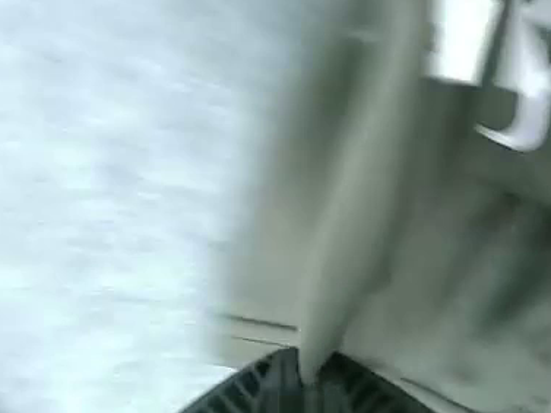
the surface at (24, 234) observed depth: 9.8 inches
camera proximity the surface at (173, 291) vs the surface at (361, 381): the surface at (361, 381)
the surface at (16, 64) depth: 9.1 inches
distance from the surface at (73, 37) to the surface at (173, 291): 3.5 inches
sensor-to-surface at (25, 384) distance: 10.1 inches
